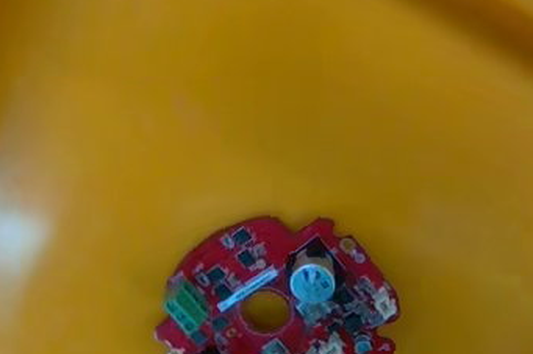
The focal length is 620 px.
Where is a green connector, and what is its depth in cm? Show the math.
Position in the image: (182, 303)
Endpoints: (169, 289), (202, 322)
Size in the image = √((202 - 169)² + (322 - 289)²) = 47 px
Physical size ≈ 1.8 cm
Distance from the camera = focal length × physical size / size in the image = 620 × 1.8 / 47 = 23.7 cm
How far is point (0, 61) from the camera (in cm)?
20.6
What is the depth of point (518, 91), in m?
0.215
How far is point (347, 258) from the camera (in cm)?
23.1
